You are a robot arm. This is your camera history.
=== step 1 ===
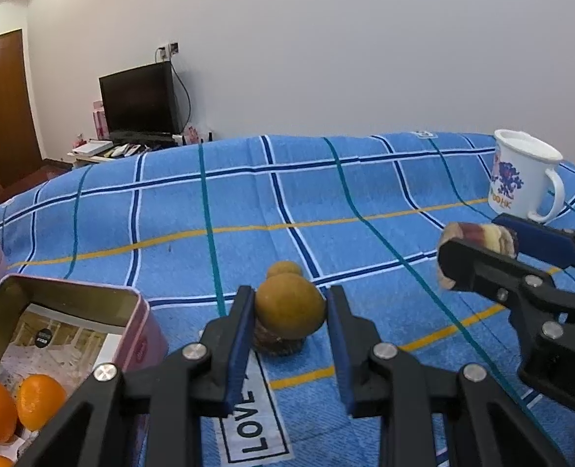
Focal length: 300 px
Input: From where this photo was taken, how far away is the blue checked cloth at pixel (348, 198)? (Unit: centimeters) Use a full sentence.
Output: From the lens, the blue checked cloth at pixel (348, 198) is about 33.1 cm away.
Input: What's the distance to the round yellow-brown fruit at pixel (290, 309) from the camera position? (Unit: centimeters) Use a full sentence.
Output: The camera is separated from the round yellow-brown fruit at pixel (290, 309) by 10.8 cm.
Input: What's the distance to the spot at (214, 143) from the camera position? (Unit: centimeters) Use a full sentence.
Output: The depth of the spot at (214, 143) is 34.4 cm.
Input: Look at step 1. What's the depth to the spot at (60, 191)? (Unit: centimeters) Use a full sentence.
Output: The spot at (60, 191) is at a depth of 28.8 cm.
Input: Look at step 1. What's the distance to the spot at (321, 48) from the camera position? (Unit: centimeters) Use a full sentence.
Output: The spot at (321, 48) lies at roughly 114.0 cm from the camera.
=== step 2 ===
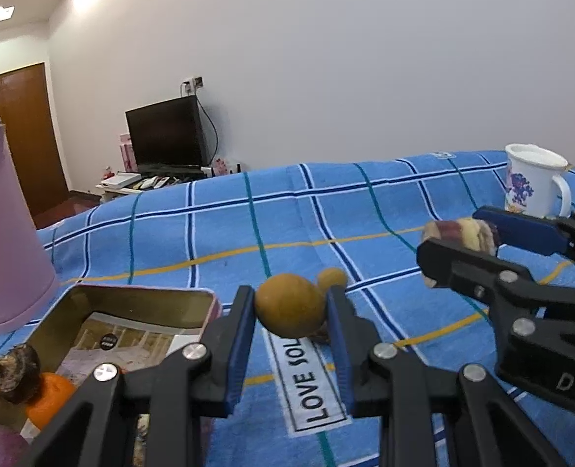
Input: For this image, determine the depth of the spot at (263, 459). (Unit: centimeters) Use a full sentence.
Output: The range from the camera to the spot at (263, 459) is 13.2 cm.
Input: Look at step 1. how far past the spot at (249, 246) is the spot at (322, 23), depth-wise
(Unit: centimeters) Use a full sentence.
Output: Along the depth axis, the spot at (322, 23) lies beyond the spot at (249, 246) by 80.6 cm.
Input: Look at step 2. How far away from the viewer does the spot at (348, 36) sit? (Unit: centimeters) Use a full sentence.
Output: The range from the camera to the spot at (348, 36) is 112.8 cm.
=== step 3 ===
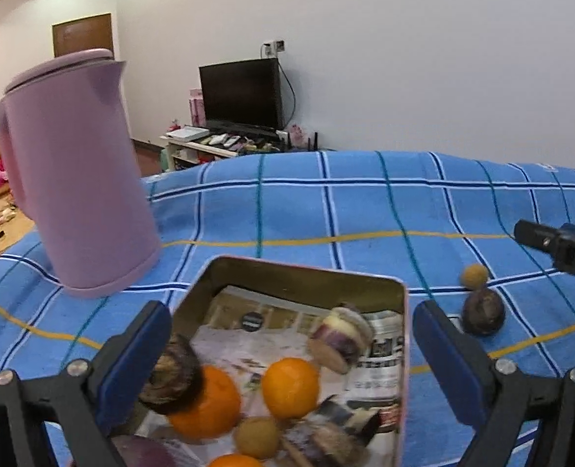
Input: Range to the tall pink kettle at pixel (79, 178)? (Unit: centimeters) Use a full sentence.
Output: The z-distance from the camera to the tall pink kettle at pixel (79, 178) is 20.9 cm.
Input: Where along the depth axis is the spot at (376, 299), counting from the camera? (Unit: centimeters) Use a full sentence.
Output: The distance between the lens and the spot at (376, 299) is 21.3 cm.
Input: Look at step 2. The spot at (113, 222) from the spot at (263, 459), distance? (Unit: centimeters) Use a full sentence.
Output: The straight-line distance between the spot at (113, 222) and the spot at (263, 459) is 33.5 cm.
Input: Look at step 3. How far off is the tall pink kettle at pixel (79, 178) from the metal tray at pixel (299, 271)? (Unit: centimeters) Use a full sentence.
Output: distance from the metal tray at pixel (299, 271) to the tall pink kettle at pixel (79, 178) is roughly 20.2 cm
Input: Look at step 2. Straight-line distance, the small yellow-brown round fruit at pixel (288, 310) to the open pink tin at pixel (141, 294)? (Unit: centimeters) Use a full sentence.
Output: The distance from the small yellow-brown round fruit at pixel (288, 310) to the open pink tin at pixel (141, 294) is 15.8 cm.
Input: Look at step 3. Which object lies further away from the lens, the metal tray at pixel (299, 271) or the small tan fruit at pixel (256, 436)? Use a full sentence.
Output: Between the small tan fruit at pixel (256, 436) and the metal tray at pixel (299, 271), the one that lies farther from the camera is the metal tray.
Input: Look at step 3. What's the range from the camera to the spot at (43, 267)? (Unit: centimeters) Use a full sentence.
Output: The camera depth at the spot at (43, 267) is 27.3 cm.
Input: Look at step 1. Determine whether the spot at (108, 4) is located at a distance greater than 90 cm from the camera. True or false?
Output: True
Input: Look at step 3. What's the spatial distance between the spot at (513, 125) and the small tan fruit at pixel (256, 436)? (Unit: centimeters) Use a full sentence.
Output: The straight-line distance between the spot at (513, 125) and the small tan fruit at pixel (256, 436) is 140.2 cm.
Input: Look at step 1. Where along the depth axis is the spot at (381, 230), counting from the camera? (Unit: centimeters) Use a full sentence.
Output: The spot at (381, 230) sits 28.8 cm from the camera.
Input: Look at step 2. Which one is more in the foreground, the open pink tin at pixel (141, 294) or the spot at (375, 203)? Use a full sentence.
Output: For the open pink tin at pixel (141, 294) versus the spot at (375, 203), closer to the camera is the open pink tin at pixel (141, 294).
